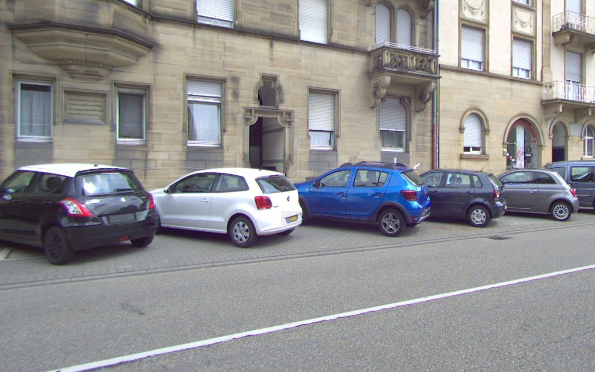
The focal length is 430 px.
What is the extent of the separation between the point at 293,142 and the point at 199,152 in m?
3.21

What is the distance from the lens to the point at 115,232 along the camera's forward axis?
7674mm

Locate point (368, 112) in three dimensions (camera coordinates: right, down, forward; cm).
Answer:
(279, -273, 1646)

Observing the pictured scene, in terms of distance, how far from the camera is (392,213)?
10.3 m

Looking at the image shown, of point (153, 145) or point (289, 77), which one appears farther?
point (289, 77)

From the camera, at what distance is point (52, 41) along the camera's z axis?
38.1 feet

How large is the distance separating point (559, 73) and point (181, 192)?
2123cm

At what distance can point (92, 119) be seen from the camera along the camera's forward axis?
12.8m

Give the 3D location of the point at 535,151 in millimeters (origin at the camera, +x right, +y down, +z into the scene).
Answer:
(12330, -1708, 20967)

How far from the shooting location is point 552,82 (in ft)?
69.5

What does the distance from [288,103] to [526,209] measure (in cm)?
889

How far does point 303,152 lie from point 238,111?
2.68 meters

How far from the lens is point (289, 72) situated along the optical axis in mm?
15046

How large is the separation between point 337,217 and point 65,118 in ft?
26.0

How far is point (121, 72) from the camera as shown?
1295 centimetres

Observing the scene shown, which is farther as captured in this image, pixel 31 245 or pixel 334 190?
pixel 334 190

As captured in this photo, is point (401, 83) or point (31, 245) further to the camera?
point (401, 83)

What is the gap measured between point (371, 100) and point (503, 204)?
6606 mm

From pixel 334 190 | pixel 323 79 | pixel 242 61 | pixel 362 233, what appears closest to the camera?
pixel 362 233

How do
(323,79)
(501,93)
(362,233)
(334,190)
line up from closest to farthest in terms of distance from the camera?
(362,233), (334,190), (323,79), (501,93)

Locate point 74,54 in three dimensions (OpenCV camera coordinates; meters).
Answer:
(-5.84, -3.36, 12.04)

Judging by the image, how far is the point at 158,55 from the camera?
13.3 meters

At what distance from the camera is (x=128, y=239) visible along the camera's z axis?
8704 mm
